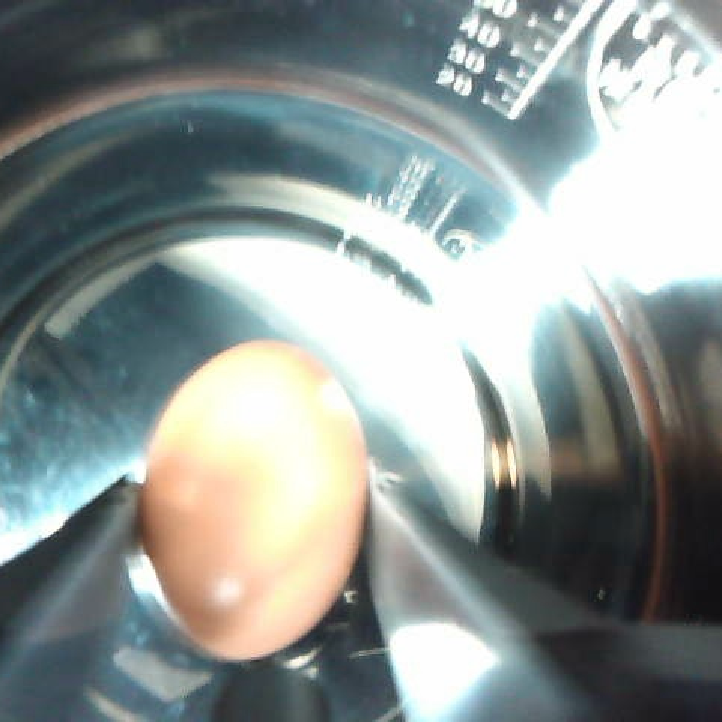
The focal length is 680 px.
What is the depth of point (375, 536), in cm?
11.9
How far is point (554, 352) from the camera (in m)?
0.14
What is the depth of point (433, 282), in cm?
16.2
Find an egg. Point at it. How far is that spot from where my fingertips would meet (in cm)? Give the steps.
Where the fingertips would meet: at (262, 489), depth ≈ 13.4 cm
Egg: at (256, 485), depth ≈ 10.9 cm
Ahead = object depth - fingertip depth = 10.9 - 13.4 = -2.5 cm
Right of the fingertips ≈ -0.1 cm
Down from the fingertips ≈ -0.6 cm
Straight-line distance = sqrt(ahead^2 + right^2 + down^2) = sqrt((-2.5)^2 + (-0.1)^2 + (-0.6)^2) = 2.6 cm
